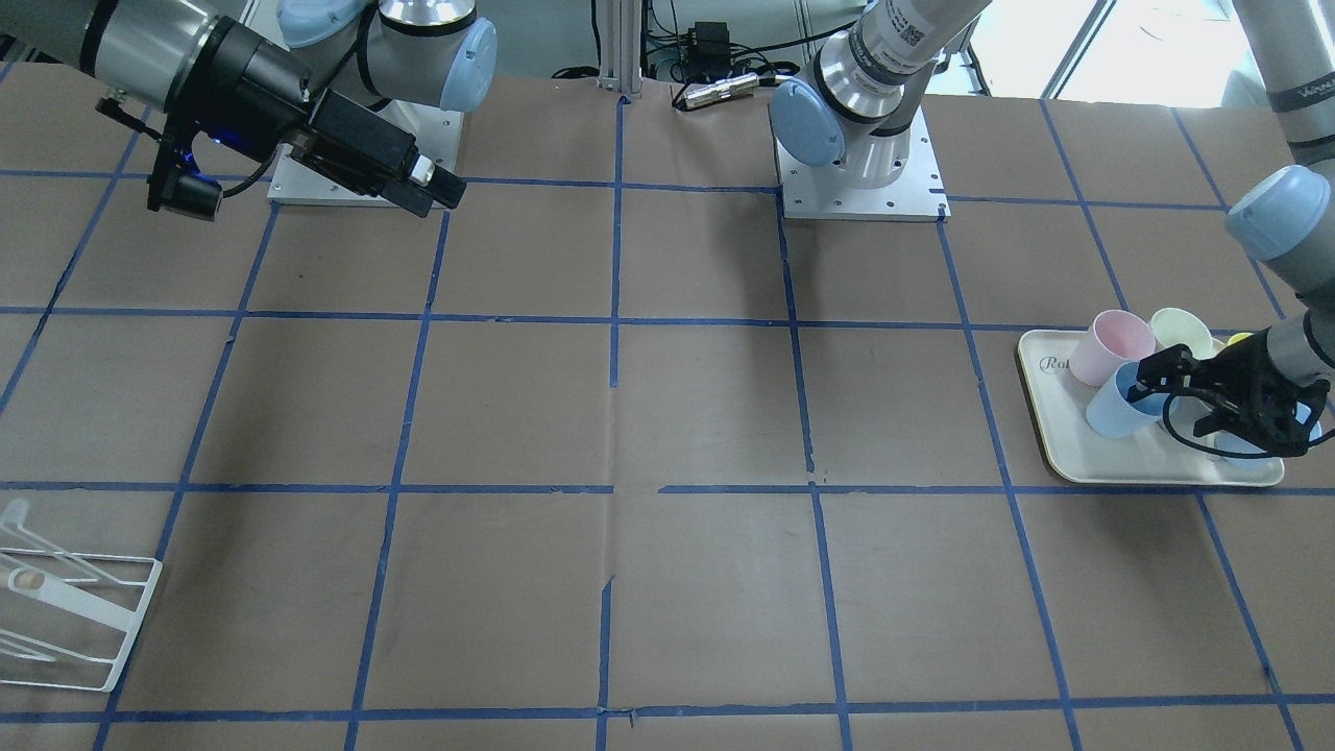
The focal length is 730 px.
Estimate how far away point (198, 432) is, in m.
0.86
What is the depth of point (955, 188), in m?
1.12
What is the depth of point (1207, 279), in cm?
105.0
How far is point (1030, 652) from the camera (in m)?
0.78
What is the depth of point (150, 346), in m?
0.91
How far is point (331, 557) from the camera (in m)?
0.80
